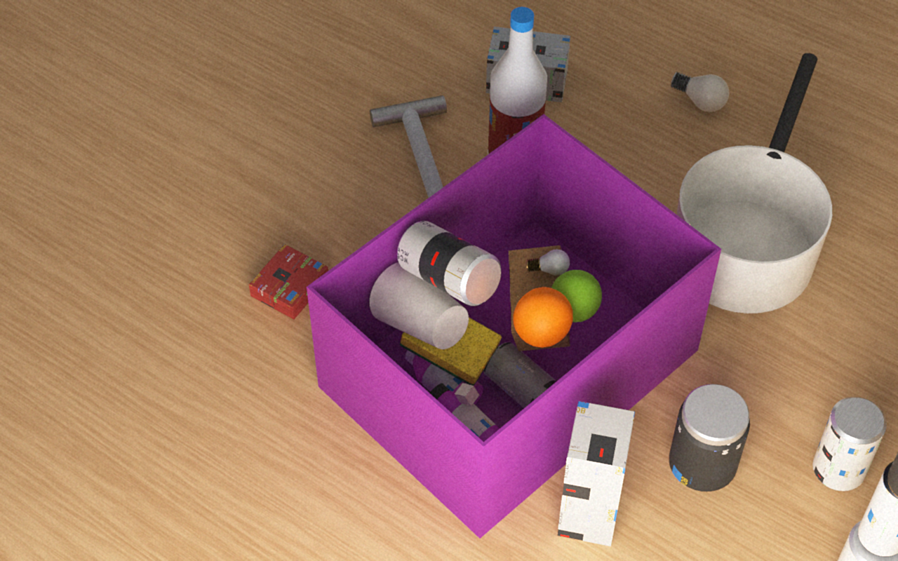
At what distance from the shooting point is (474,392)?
194.1 centimetres

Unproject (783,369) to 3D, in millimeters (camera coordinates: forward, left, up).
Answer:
(2073, -436, -117)

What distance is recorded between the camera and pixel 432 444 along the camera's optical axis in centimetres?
186.5

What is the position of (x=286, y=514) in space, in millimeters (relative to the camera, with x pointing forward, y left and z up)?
(1946, 199, -287)

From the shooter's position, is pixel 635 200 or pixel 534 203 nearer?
pixel 635 200

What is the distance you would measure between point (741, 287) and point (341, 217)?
56.0cm

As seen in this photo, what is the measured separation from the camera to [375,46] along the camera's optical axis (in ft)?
7.934

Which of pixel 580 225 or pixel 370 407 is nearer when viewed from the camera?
pixel 370 407

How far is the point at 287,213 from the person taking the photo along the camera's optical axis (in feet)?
7.301

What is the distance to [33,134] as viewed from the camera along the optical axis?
2.311 metres

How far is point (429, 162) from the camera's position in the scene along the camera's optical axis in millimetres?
2249

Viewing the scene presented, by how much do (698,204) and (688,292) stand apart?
319 millimetres

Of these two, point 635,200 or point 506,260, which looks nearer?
point 635,200

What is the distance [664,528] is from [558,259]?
354 millimetres

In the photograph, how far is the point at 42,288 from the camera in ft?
7.045

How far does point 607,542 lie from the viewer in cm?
191.5

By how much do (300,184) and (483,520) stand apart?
0.611 metres
